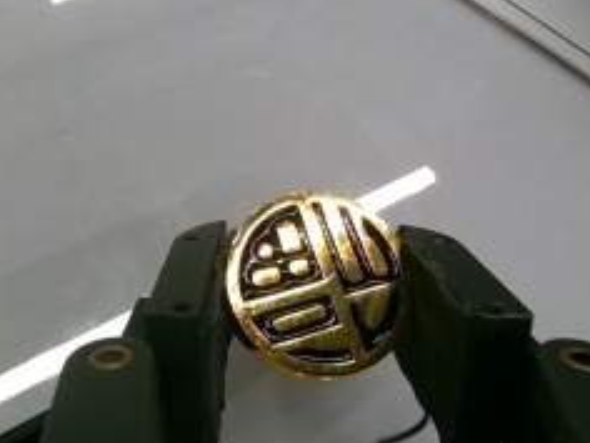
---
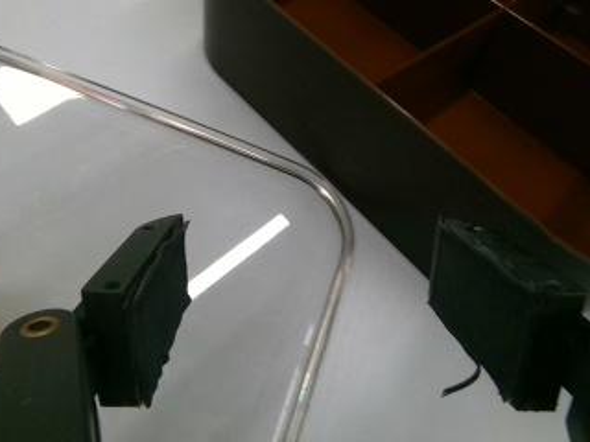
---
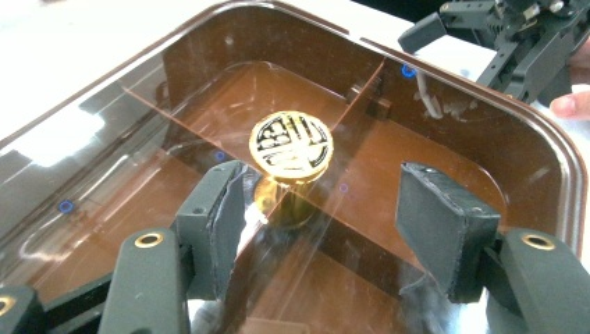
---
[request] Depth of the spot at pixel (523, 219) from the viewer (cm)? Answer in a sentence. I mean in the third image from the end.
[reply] Seen from the camera, the spot at pixel (523, 219) lies at a depth of 15.1 centimeters.
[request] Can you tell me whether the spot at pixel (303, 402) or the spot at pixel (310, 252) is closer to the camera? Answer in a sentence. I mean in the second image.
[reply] Between the spot at pixel (303, 402) and the spot at pixel (310, 252), the one closer to the camera is the spot at pixel (303, 402).
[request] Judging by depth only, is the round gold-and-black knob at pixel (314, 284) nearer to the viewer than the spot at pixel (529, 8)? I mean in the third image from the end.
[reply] Yes.
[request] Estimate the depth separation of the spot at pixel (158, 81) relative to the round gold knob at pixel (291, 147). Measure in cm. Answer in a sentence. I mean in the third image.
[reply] Along the optical axis, the spot at pixel (158, 81) lies beyond the round gold knob at pixel (291, 147) by 8.5 centimeters.
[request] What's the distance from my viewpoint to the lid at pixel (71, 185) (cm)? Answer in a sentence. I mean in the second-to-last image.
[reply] The z-distance from the camera to the lid at pixel (71, 185) is 17.8 centimeters.
